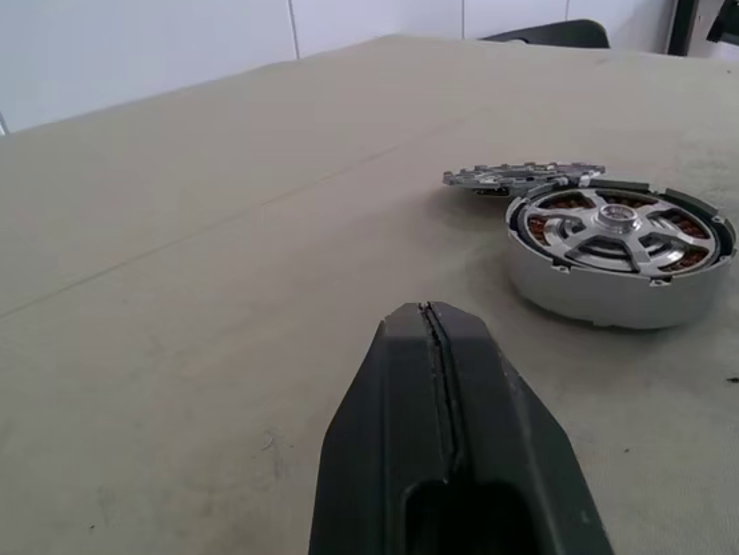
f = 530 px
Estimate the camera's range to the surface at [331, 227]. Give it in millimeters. 299
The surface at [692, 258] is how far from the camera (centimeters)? 19.9
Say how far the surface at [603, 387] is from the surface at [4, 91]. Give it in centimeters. 62.0
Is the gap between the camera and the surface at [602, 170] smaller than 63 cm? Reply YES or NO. YES
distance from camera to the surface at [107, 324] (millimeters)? 242
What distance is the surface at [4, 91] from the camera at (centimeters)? 53.1
